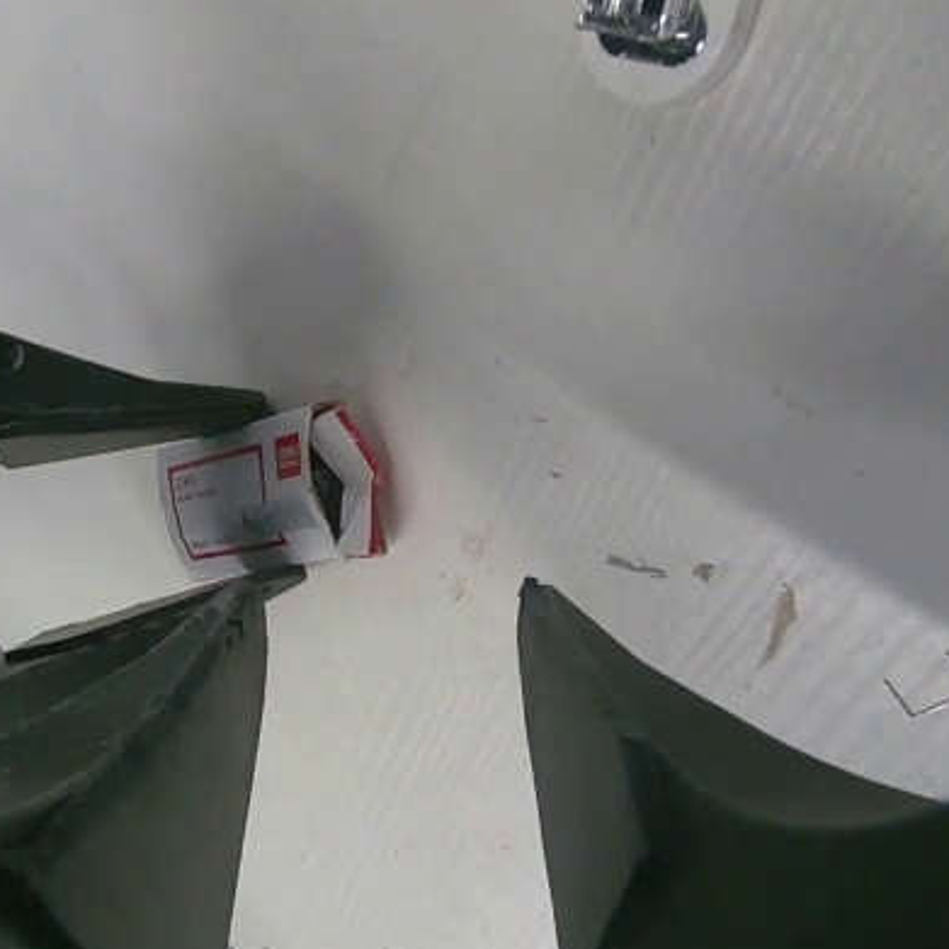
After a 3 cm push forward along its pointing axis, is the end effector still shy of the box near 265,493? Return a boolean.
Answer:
True
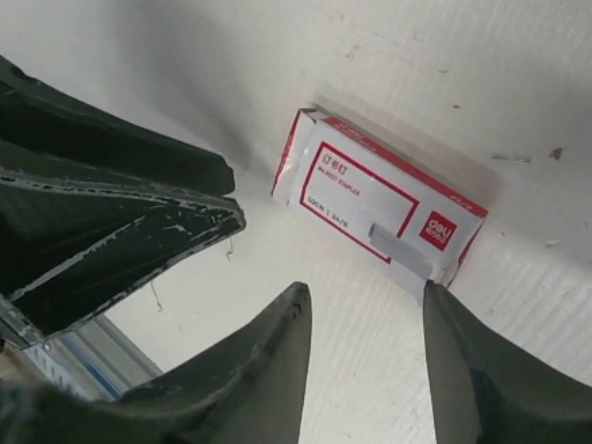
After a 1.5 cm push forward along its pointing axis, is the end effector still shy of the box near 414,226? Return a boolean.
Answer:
True
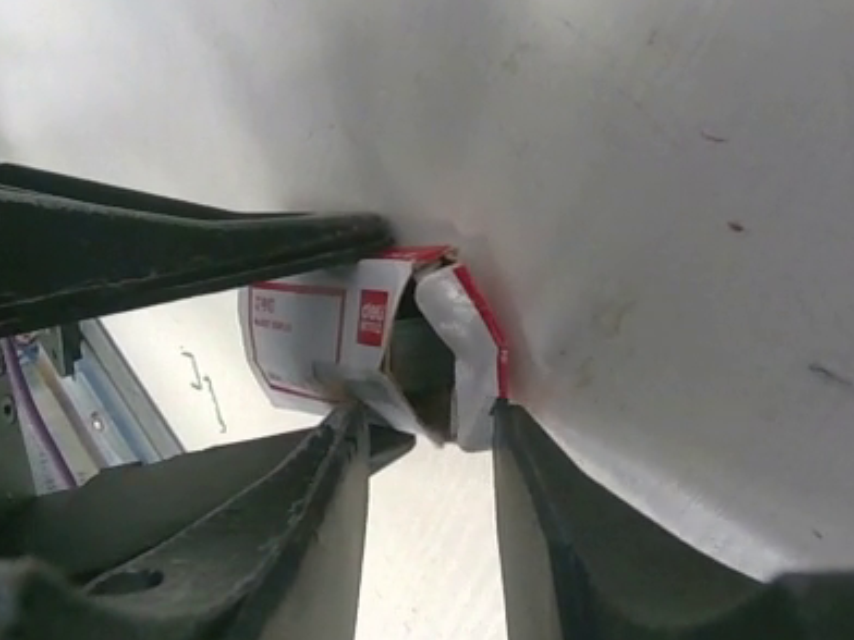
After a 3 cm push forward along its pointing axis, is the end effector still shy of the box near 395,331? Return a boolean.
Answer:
False
